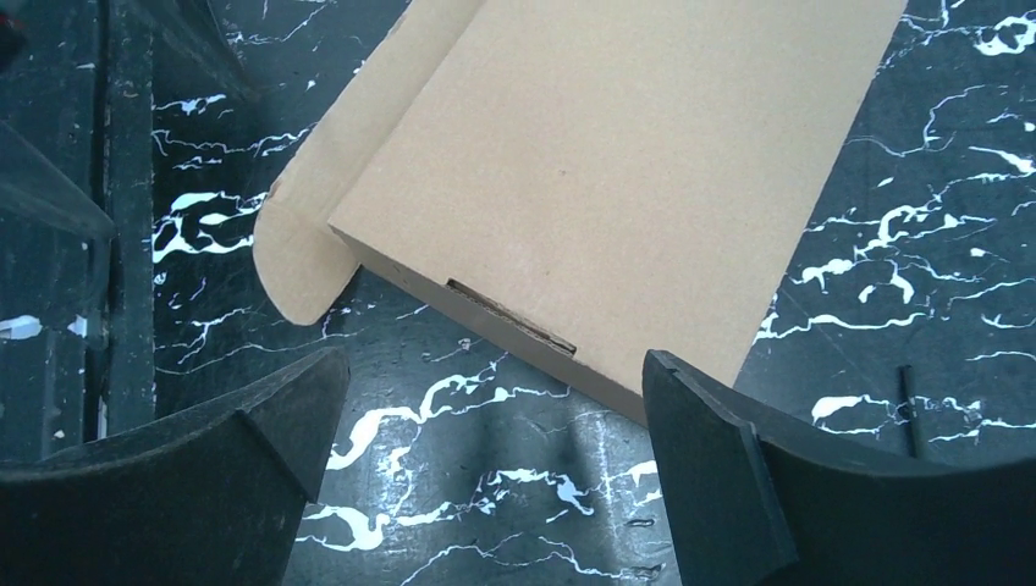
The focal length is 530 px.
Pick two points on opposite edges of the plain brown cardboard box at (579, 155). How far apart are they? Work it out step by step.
Actual size ≈ 23.7 cm
Endpoints: (347, 87), (806, 221)
Size in the image = √((806 − 347)² + (221 − 87)²) = 478 px
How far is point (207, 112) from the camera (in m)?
0.316
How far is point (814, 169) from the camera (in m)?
0.230
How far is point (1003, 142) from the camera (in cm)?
30.2
